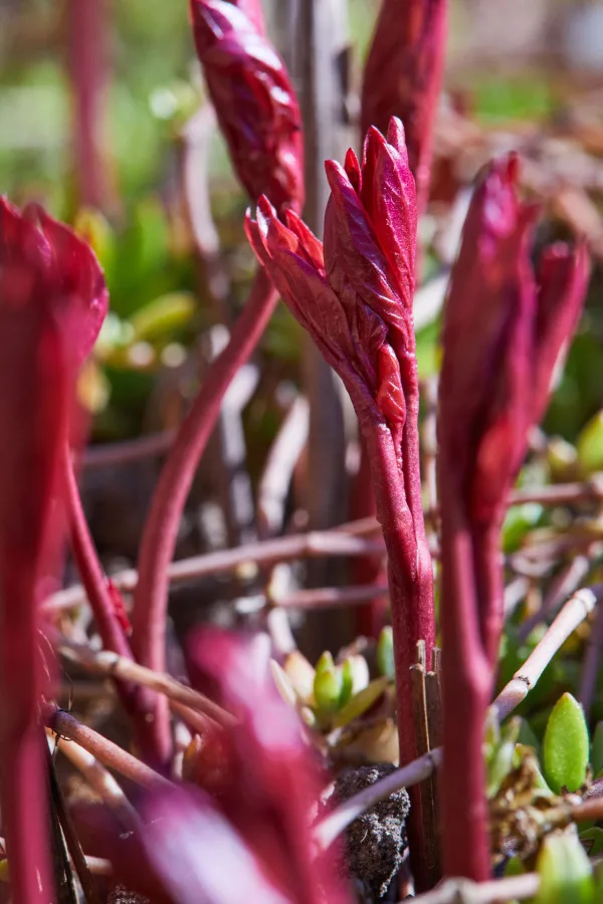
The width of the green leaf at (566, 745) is 8 millimetres.
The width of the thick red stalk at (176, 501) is 6 millimetres.
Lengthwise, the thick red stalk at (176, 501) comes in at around 95 millimetres.
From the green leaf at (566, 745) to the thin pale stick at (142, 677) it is 78 millimetres.
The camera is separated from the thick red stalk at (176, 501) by 284 millimetres.
